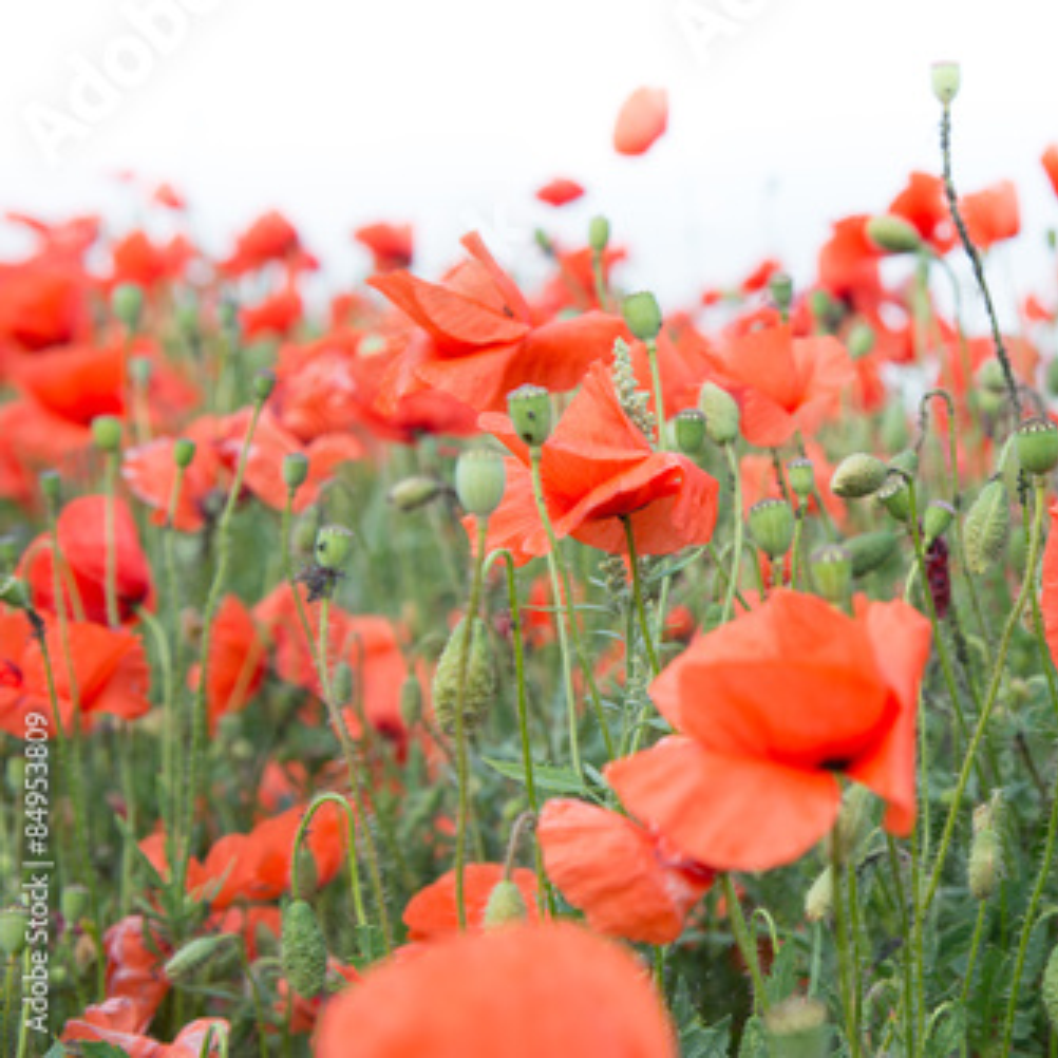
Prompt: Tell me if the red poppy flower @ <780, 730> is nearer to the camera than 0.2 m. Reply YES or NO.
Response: NO.

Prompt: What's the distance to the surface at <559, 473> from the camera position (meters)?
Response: 0.472 m.

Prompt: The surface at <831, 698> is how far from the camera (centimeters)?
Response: 37.3 cm.

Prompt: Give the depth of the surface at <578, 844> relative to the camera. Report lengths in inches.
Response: 15.7 in.

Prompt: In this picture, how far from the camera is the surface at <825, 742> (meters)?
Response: 0.380 m.

